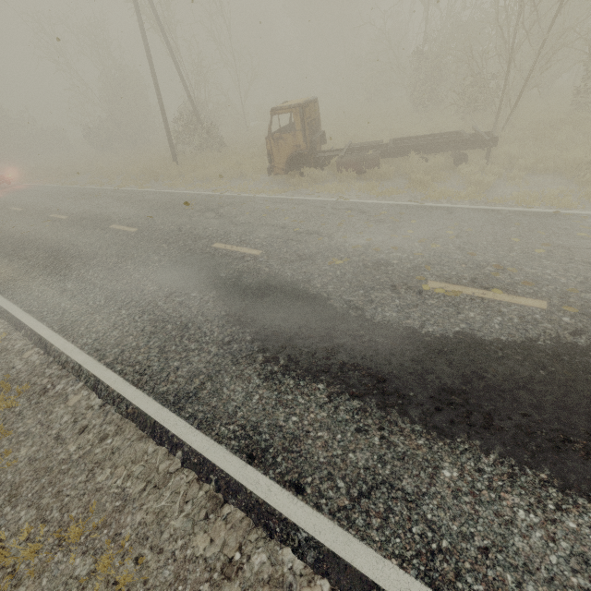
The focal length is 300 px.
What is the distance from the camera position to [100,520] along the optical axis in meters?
2.94

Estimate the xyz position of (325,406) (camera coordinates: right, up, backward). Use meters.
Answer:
(0.34, -1.26, -3.35)

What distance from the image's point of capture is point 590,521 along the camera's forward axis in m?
2.23

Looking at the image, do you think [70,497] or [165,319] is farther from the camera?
[165,319]

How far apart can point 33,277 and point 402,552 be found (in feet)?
31.5

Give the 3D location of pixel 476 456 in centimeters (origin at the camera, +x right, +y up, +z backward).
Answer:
(165, -147, -269)

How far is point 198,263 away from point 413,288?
453 cm

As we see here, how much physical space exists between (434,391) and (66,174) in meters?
29.2

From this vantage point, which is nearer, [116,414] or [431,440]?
[431,440]

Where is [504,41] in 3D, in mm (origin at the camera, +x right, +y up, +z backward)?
(7863, 9564, -11109)

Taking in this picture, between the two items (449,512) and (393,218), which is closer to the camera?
(449,512)

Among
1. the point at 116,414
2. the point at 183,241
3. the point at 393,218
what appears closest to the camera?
the point at 116,414

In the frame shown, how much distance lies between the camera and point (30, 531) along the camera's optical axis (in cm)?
300

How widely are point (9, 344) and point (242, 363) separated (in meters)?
5.04

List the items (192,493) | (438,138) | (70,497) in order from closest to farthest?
(192,493)
(70,497)
(438,138)

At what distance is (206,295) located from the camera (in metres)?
5.52

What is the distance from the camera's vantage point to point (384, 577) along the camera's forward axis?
2.21 metres

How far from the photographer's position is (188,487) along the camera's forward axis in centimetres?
308

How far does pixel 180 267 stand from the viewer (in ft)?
21.7

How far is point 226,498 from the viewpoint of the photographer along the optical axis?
9.55ft

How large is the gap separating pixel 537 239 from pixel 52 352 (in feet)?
29.0
